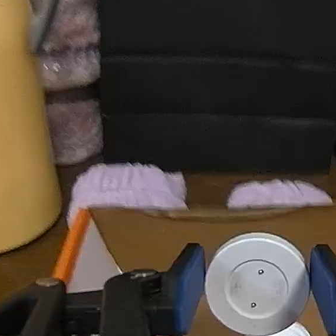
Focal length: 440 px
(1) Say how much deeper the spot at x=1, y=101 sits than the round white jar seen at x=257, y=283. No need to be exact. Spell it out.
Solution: seventeen centimetres
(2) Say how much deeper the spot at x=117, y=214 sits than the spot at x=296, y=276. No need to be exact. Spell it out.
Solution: fifteen centimetres
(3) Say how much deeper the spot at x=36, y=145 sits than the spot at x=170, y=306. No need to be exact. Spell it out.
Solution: twenty-six centimetres
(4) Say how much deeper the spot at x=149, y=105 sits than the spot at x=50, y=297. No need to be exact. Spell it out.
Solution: thirty-six centimetres
